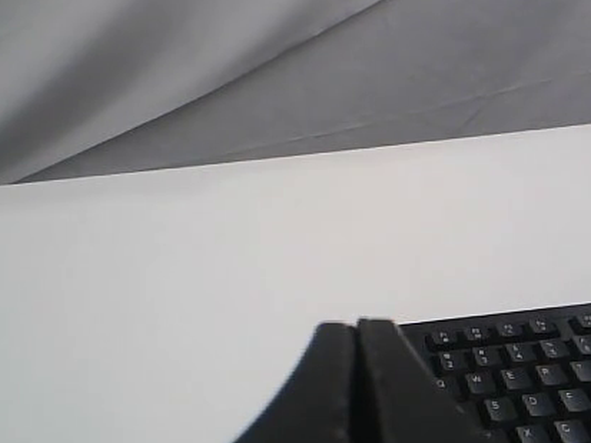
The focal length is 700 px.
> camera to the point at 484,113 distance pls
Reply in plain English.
It's about 40.8 in away.
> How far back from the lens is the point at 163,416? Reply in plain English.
Looks like 15.3 in.
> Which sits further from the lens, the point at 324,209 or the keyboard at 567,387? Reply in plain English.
The point at 324,209 is further away.
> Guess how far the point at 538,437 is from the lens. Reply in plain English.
It's about 12.6 in away.
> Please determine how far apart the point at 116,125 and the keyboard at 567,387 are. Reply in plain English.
Approximately 29.4 in.
